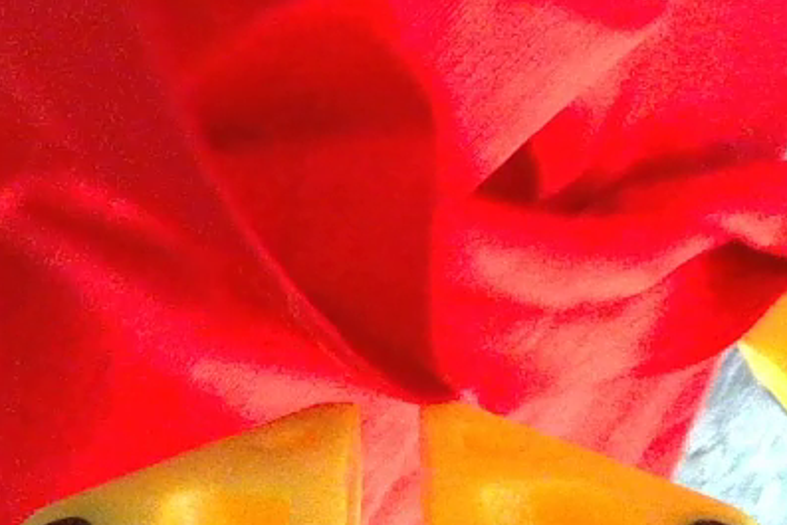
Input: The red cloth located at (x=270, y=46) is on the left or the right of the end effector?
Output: left
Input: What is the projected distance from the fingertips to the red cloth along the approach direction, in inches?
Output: 1.6 inches
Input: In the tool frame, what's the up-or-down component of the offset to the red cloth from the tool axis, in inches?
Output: 1.4 inches up
